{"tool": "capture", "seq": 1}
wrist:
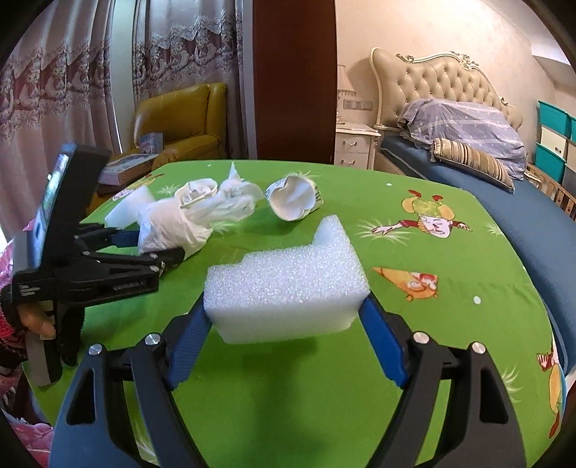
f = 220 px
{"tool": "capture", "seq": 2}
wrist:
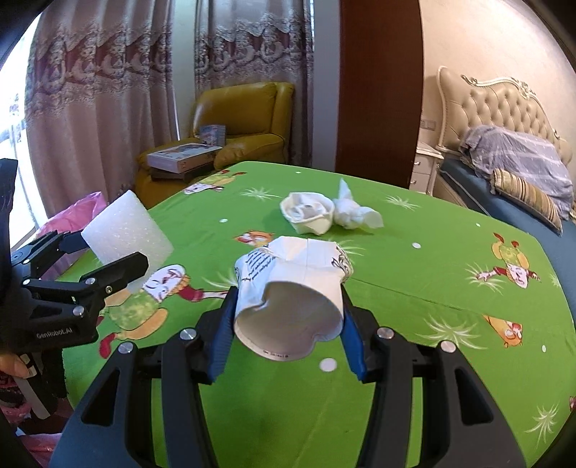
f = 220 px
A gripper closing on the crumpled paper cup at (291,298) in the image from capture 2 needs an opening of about 4.7 cm.
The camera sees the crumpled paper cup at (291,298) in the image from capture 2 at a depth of 8.9 cm.
